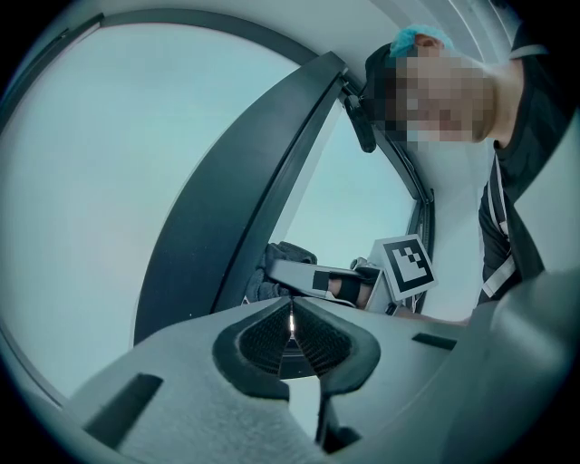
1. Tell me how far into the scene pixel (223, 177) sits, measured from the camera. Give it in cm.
about 12.7 cm
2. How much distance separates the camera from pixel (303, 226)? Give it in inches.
about 15.8 in
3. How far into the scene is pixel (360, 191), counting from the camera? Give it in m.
about 0.483 m
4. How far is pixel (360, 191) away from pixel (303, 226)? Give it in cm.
about 28.0 cm
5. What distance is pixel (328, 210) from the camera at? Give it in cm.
about 43.3 cm
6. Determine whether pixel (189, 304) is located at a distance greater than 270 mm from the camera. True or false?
false
